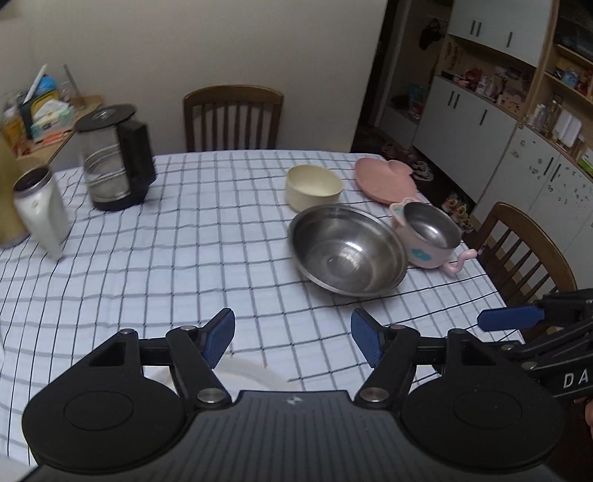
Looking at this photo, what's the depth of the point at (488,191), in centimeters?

178.8cm.

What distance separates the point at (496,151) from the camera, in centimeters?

163.3cm.

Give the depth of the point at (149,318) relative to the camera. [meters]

0.333m.

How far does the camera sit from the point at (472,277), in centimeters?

48.0cm.

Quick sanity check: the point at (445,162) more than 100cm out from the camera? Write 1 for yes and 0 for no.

1

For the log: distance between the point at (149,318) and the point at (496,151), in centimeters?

235.1cm.

